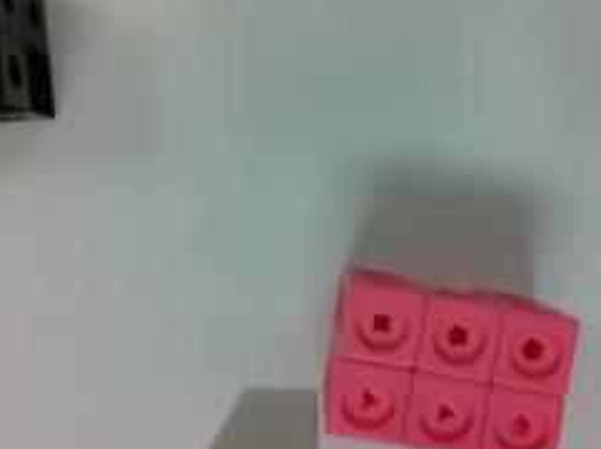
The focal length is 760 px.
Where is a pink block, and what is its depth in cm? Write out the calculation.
Location: (524, 420)
Endpoints: (487, 423), (558, 434)
Apparent span = √((558 − 487)² + (434 − 423)²) = 72 px
True span ≈ 1.8 cm
Distance from the camera = focal length × true span / apparent span = 760 × 1.8 / 72 = 19.0 cm
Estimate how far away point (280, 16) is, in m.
0.226
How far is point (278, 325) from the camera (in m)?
0.229
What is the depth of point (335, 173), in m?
0.228
